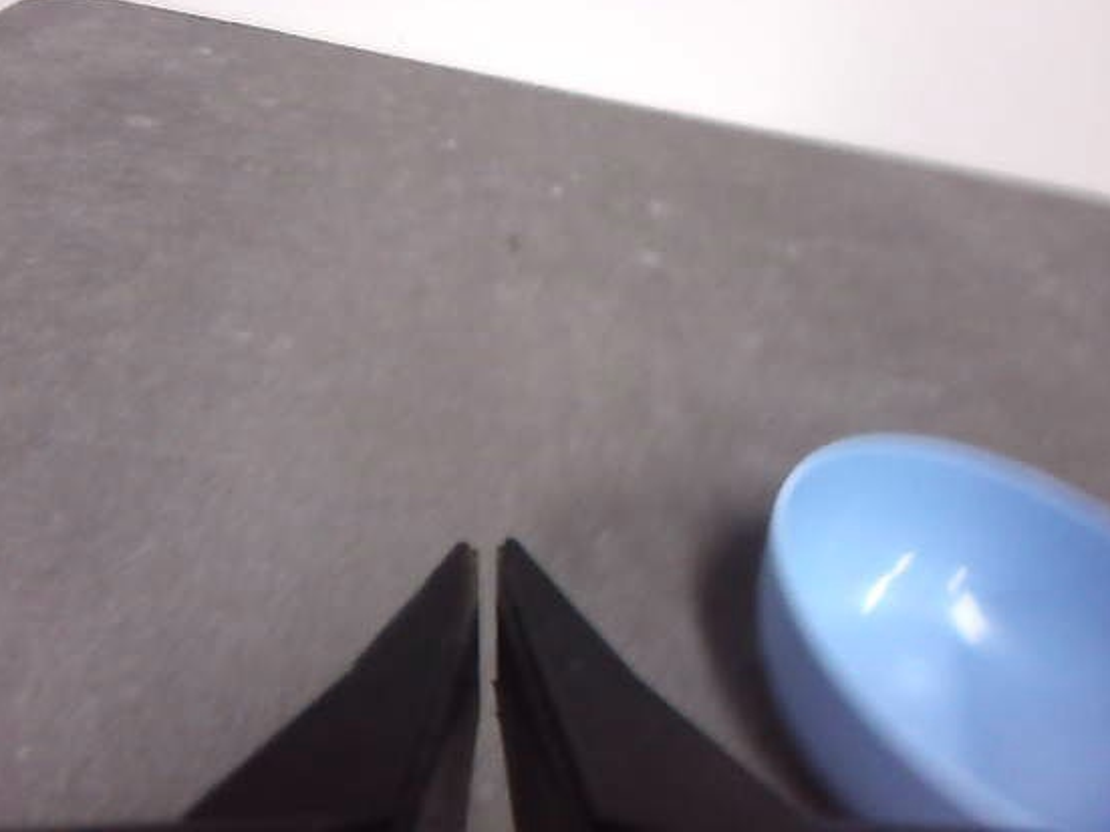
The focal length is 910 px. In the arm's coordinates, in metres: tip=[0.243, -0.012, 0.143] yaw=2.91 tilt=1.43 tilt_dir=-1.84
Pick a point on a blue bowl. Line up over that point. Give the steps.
Blue bowl: at (949, 631)
Spot straight below the gripper: below the image
Error right in the image ≈ 0.173 m
Error up in the image ≈ 0.123 m
Image right, in the arm's axes = (cos(yaw), sin(yaw)) = (cos(2.91), sin(2.91)) = (-0.973, 0.230)
Image up, in the arm's axes = (-sin(yaw), cos(yaw)) = (-0.230, -0.973)
Move = error right × image right + error up × image up = 0.173 × (-0.973, 0.230) + 0.123 × (-0.230, -0.973) = (-0.197, -0.080) m
Goal = tip + move = (0.243, -0.012) + (-0.197, -0.080) = (0.046, -0.092) m
Length of the move = √((-0.197)² + (-0.080)²) = 0.213 m
Already lined up (within 0.02 m)? 0.213 ≥ 0.02, so no
